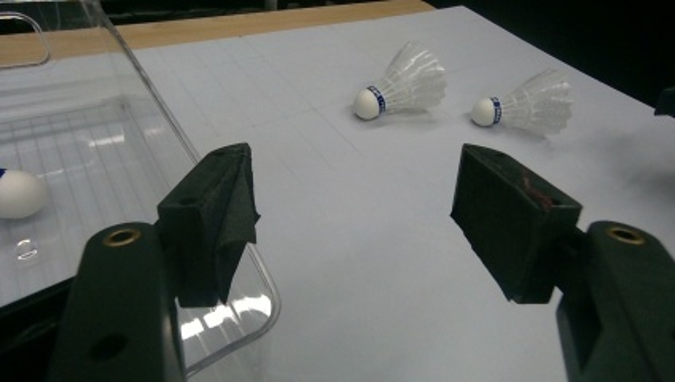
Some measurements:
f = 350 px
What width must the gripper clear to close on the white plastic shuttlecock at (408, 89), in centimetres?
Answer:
The white plastic shuttlecock at (408, 89) measures 6.6 centimetres across.
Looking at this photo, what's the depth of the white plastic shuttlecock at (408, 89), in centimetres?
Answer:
The scene depth at the white plastic shuttlecock at (408, 89) is 30.3 centimetres.
